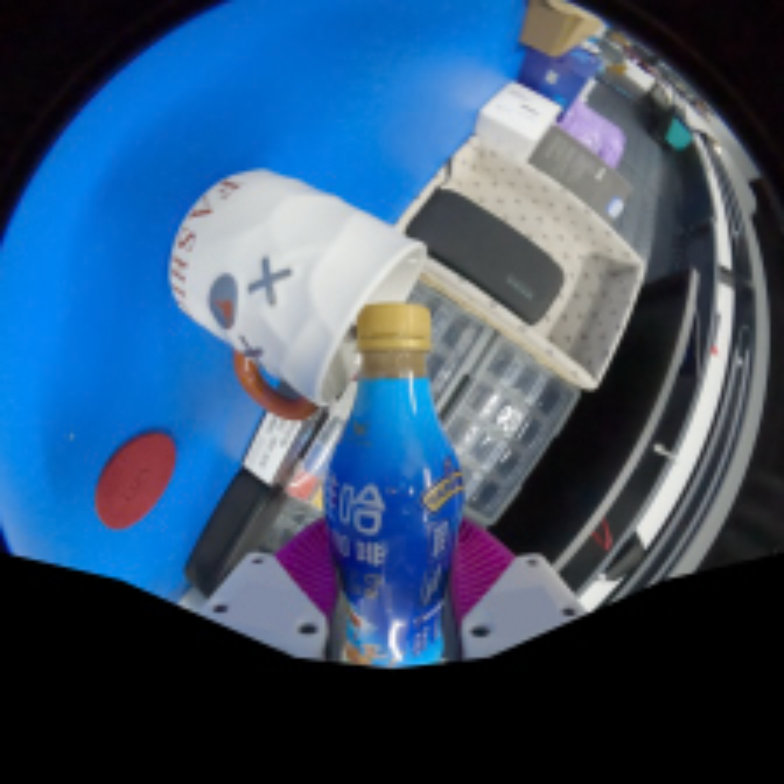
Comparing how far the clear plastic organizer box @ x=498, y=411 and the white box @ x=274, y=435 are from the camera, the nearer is the white box.
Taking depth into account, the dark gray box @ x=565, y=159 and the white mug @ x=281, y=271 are 56 centimeters apart.
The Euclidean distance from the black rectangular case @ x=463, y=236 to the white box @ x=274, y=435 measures 34 centimeters.
